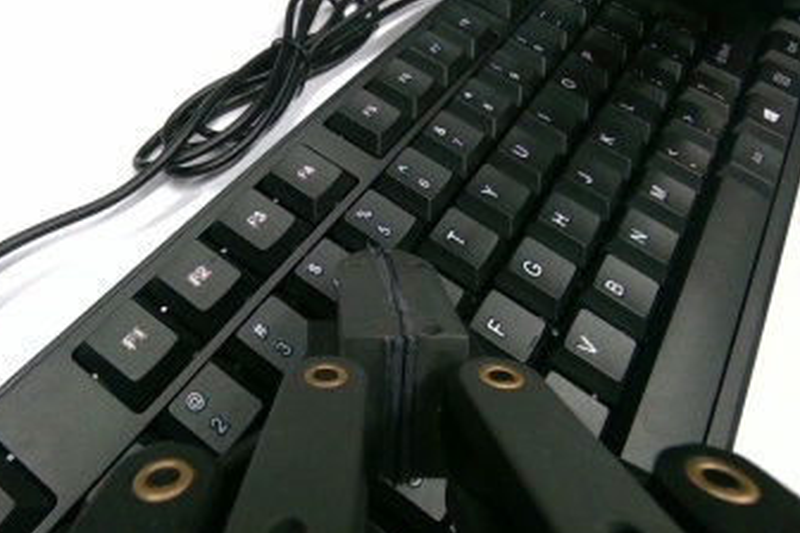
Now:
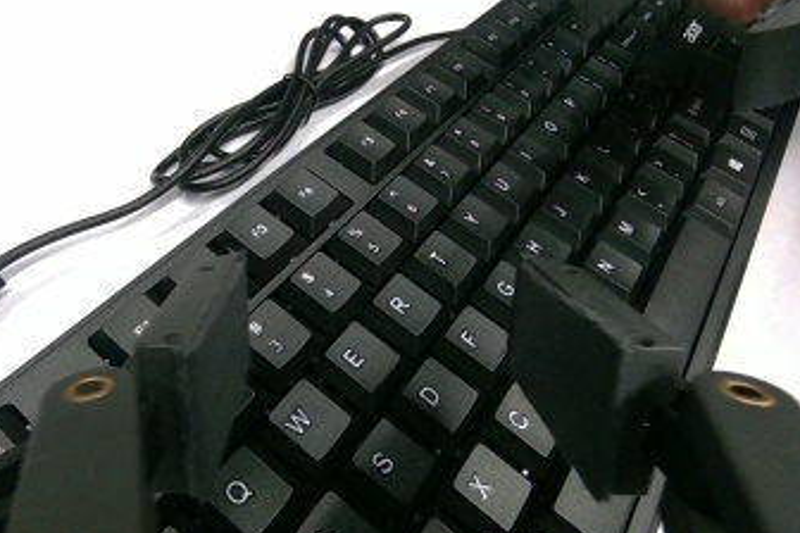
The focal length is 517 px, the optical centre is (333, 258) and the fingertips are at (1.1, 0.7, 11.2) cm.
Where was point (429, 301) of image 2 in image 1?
[450, 286]
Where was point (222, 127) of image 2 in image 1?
[208, 102]
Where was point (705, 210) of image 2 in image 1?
[741, 168]
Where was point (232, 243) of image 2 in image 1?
[227, 235]
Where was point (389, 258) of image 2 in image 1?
[402, 241]
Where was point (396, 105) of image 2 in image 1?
[399, 69]
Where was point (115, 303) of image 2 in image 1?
[101, 309]
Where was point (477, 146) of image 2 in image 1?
[490, 109]
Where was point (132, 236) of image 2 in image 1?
[116, 230]
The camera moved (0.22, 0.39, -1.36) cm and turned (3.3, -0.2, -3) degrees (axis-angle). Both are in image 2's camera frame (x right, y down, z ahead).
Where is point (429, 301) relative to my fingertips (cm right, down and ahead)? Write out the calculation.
Same point in image 1: (450, 286)
Lens distortion: small
Corrected for the turn = (450, 286) rotated by (-3.3, 0.2, 3) degrees = (450, 322)
Shift in x = 450 − 429 = 21 px
Pixels from centre = 450 − 333 = 117 px
Depth = (focal length × move right − pixels from centre × move ahead) ÷ shift = (517 × 0.22 − 117 × (-1.36)) ÷ 21 = (113.74 − (-159.12)) ÷ 21 = 272.86 ÷ 21 = 13.0 cm
Right of the camera = (x − centre x) × depth ÷ focal length = (429 − 333) × 13.0 ÷ 517 = 2.4 cm
Down from the camera = (y − centre y) × depth ÷ focal length = (301 − 258) × 13.0 ÷ 517 = 1.1 cm
From the fingertips = (right, down, depth) − fingertips = (2.4, 1.1, 13.0) − (1.1, 0.7, 11.2) = (1.3, 0.4, 1.8) cm
Between the fingers? no
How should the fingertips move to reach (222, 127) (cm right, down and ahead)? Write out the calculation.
Same point in image 1: (208, 102)
Lens distortion: small
Corrected for the turn = (208, 102) rotated by (-3.3, 0.2, 3) degrees = (219, 128)
Shift in x = 219 − 222 = -3 px, too small to triangulate
Estimated depth ≈ 16.8 cm
Right of the camera = (x − centre x) × depth ÷ focal length = (222 − 333) × 16.8 ÷ 517 = -3.6 cm
Down from the camera = (y − centre y) × depth ÷ focal length = (127 − 258) × 16.8 ÷ 517 = -4.3 cm
From the fingertips = (right, down, depth) − fingertips = (-3.6, -4.3, 16.8) − (1.1, 0.7, 11.2) = (-4.7, -5.0, 5.6) cm
Between the fingers? no
